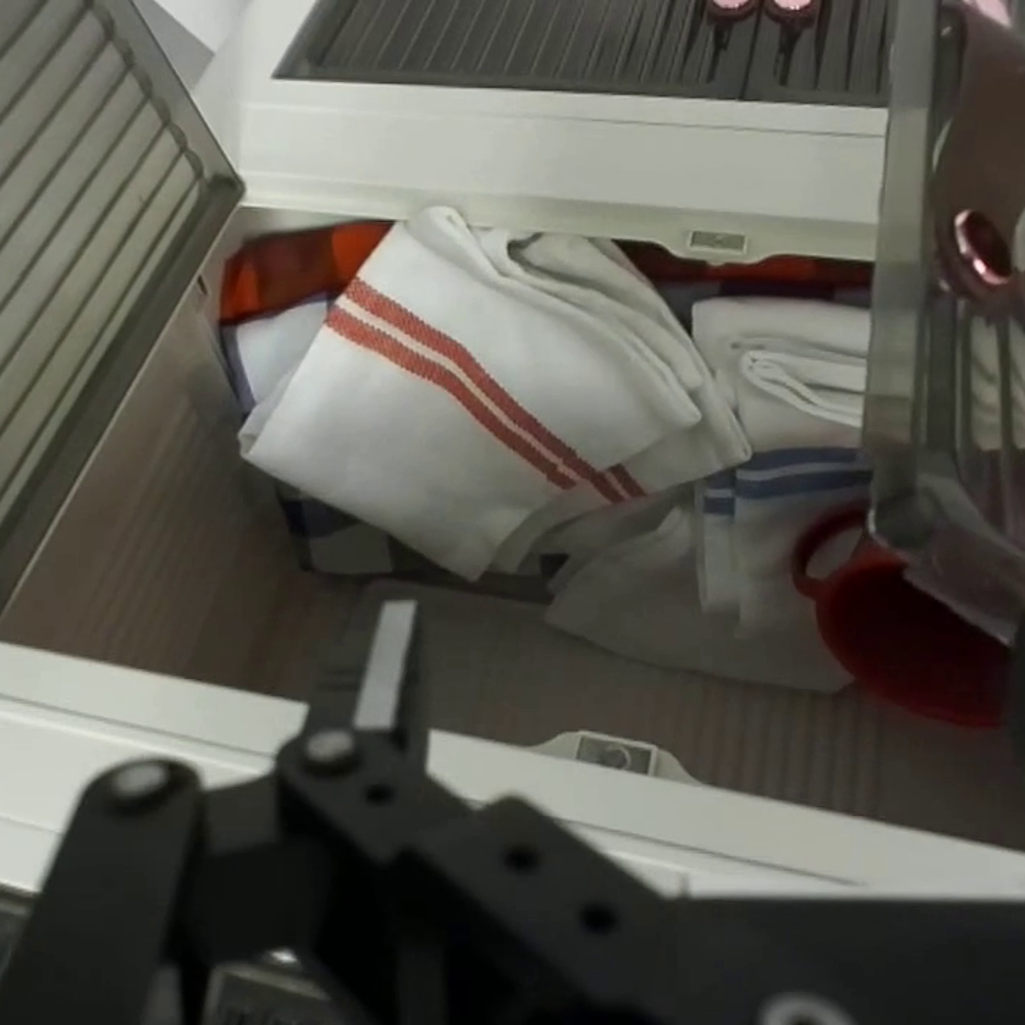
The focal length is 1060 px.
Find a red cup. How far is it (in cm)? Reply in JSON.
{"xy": [903, 643], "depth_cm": 41.0}
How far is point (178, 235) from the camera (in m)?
0.387
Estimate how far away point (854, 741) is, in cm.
54.5
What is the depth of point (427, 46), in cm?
44.5
